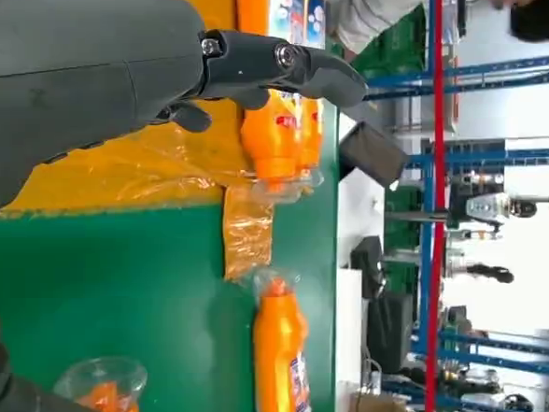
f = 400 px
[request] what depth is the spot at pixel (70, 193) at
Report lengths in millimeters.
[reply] 302 millimeters, roughly.
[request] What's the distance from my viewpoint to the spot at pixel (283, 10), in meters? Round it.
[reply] About 0.46 meters from the camera.
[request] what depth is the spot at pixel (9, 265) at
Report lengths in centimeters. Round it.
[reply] It's roughly 26 centimeters from the lens.
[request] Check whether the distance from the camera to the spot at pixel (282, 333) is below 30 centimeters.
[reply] no
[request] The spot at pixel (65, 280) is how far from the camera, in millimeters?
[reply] About 300 millimeters from the camera.
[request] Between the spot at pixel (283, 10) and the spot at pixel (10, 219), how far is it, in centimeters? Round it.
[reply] My estimate is 36 centimeters.
